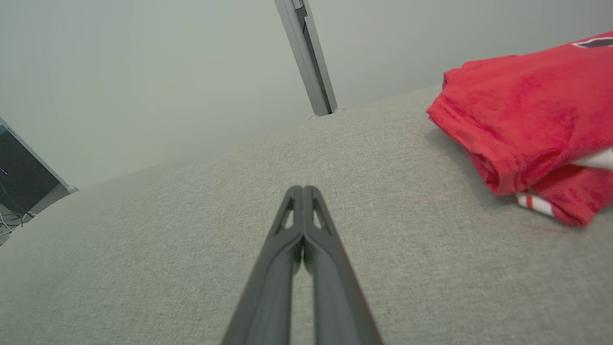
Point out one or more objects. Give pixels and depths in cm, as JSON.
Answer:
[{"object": "garment", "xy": [549, 110], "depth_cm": 17.2}]

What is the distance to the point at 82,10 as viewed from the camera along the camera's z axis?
619mm

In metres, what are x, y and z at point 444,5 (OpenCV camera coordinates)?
(0.279, -0.338, 0.545)

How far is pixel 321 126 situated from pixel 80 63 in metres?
0.726

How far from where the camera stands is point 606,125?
0.472 feet

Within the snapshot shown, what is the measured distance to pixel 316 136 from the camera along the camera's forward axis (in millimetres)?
355

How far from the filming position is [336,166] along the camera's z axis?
27.4cm

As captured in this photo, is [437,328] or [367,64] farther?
[367,64]

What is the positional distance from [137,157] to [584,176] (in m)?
1.012

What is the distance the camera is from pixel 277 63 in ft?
2.148

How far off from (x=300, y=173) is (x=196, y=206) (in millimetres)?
123

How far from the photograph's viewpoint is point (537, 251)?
149 millimetres

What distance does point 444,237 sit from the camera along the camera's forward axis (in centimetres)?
17.5

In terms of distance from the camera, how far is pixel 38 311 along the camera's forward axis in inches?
9.83

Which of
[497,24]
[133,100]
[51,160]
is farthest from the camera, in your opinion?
[51,160]

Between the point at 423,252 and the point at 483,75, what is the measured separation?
0.543 feet

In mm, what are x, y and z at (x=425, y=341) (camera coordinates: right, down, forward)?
(61, 87, 135)
